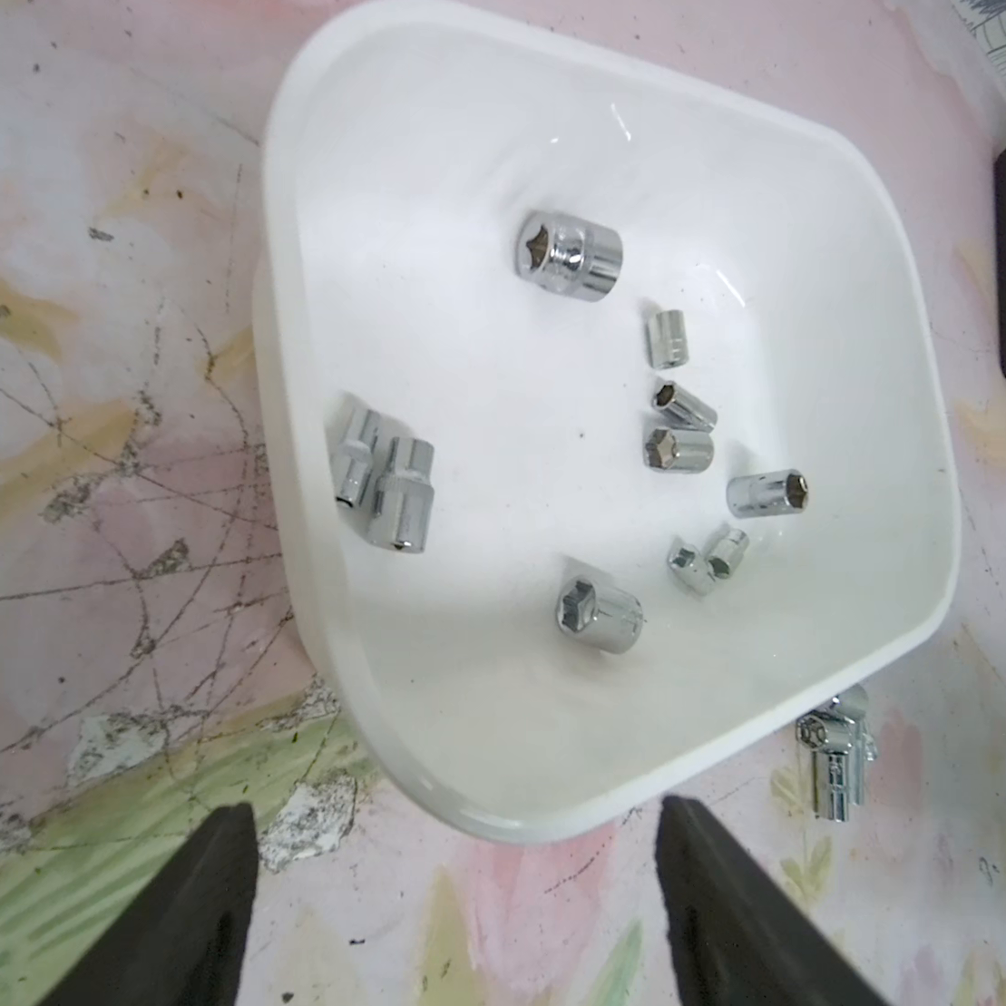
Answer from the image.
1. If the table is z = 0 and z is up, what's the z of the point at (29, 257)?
0.0 inches
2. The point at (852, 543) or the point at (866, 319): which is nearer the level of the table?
The point at (852, 543)
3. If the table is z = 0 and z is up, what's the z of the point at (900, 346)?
2.2 inches
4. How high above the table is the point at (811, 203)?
1.9 inches
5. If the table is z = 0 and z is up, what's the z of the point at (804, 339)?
1.0 inches
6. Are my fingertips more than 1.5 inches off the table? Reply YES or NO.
YES
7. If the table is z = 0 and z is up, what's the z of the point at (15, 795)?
0.0 inches
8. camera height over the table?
6.6 inches
